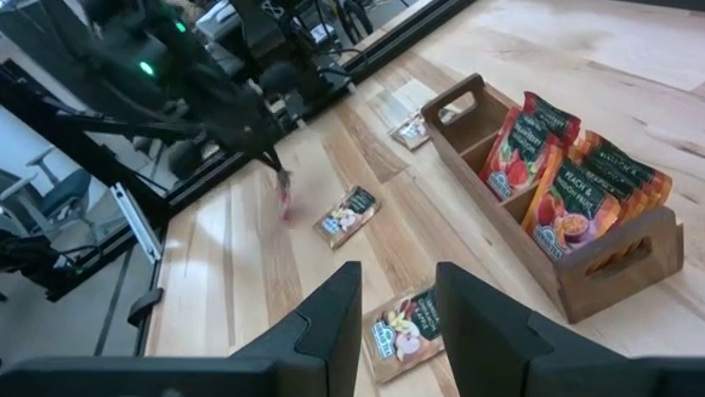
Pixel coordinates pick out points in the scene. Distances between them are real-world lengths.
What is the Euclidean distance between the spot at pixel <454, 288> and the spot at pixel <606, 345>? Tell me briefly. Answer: Best guess: 213 millimetres.
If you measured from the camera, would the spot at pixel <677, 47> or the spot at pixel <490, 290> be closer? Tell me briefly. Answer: I'd say the spot at pixel <490, 290>.
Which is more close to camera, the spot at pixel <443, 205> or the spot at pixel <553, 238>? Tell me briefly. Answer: Closer: the spot at pixel <553, 238>
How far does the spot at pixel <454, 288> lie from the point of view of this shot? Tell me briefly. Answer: I'd estimate 88 millimetres.
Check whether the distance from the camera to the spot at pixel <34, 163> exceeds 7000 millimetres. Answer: no
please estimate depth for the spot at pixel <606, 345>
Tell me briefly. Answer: 237 millimetres, roughly.
